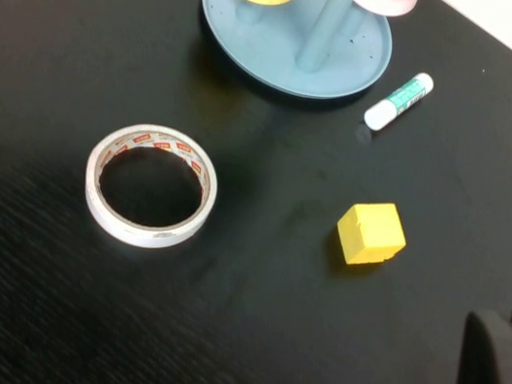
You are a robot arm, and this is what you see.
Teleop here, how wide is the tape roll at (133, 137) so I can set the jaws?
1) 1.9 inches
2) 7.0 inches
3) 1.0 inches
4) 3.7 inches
4
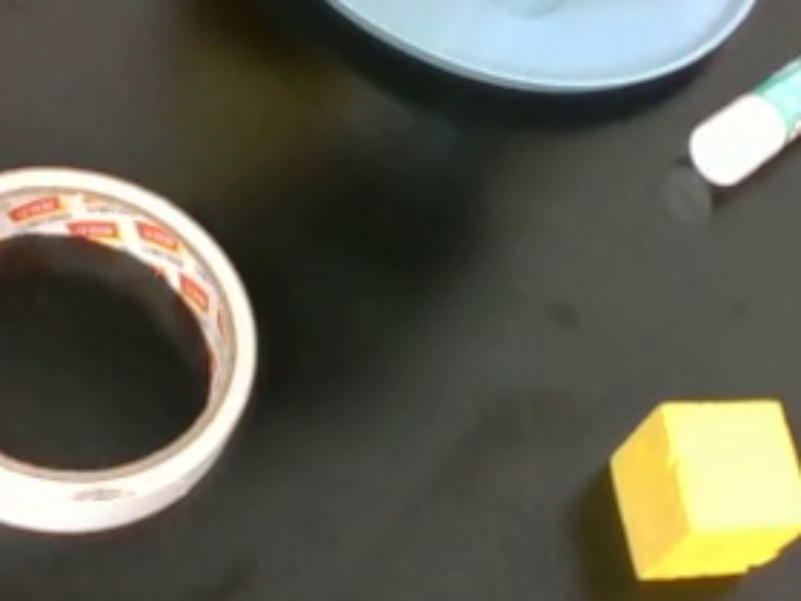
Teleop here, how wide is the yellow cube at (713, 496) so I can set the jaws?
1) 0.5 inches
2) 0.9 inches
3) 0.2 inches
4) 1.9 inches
4
